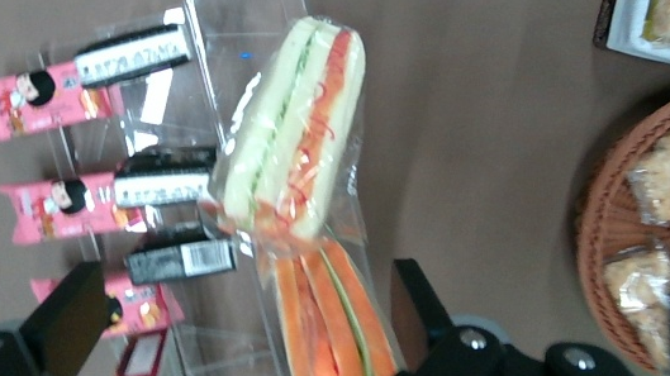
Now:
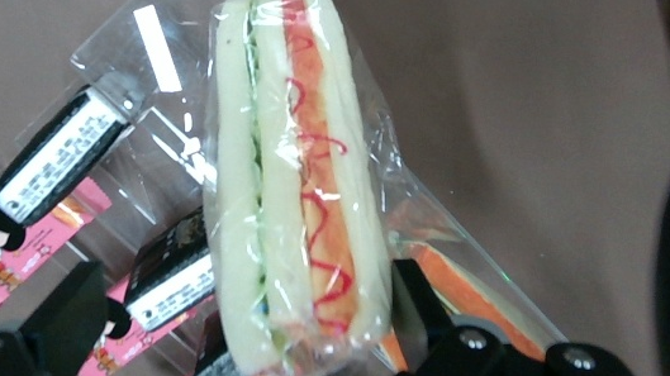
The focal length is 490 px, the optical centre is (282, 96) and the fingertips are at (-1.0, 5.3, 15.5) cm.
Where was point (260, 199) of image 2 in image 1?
[275, 135]
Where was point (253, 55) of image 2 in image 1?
[304, 59]
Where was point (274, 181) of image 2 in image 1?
[287, 131]
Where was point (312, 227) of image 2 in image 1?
[296, 166]
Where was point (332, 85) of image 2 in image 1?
[343, 101]
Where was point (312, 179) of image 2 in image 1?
[308, 142]
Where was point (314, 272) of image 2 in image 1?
[288, 187]
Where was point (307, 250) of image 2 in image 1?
[288, 175]
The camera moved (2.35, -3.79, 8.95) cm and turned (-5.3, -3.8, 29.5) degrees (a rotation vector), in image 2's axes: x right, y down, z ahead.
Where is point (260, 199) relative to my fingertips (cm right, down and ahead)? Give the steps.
In image 1: (275, 135)
Lens distortion: small
Corrected for the turn = (275, 135) rotated by (5.3, 3.8, -29.5) degrees = (315, 82)
Disparity in y = 82 − 199 = -117 px
Pixels from centre = 82 − 96 = -14 px
Depth = (focal length × move down − pixels from centre × move ahead) / disparity = (490 × (-3.79) − (-14) × 8.95) / (-117) = (-1857.1 − (-125.3)) / (-117) = -1731.8 / (-117) = 14.8 cm
Right of the camera = (x − centre x) × depth / focal length = (260 − 282) × 14.8 / 490 = -0.7 cm
Down from the camera = (y − centre y) × depth / focal length = (199 − 96) × 14.8 / 490 = 3.1 cm
From the fingertips = (right, down, depth) − fingertips = (-0.7, 3.1, 14.8) − (-1.0, 5.3, 15.5) = (0.3, -2.2, -0.7) cm
If I closed now, would that point be between the fingertips? no
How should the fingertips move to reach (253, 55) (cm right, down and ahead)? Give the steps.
In image 1: (304, 59)
Lens distortion: small
Corrected for the turn = (304, 59) rotated by (5.3, 3.8, -29.5) degrees = (303, 0)
Disparity in y = 0 − 55 = -55 px
Pixels from centre = 0 − 96 = -96 px
Depth = (focal length × move down − pixels from centre × move ahead) / disparity = (490 × (-3.79) − (-96) × 8.95) / (-55) = (-1857.1 − (-859.2)) / (-55) = -997.9 / (-55) = 18.1 cm
Right of the camera = (x − centre x) × depth / focal length = (253 − 282) × 18.1 / 490 = -1.1 cm
Down from the camera = (y − centre y) × depth / focal length = (55 − 96) × 18.1 / 490 = -1.5 cm
From the fingertips = (right, down, depth) − fingertips = (-1.1, -1.5, 18.1) − (-1.0, 5.3, 15.5) = (-0.1, -6.8, 2.6) cm
If I closed now, would that point be between the fingertips? no
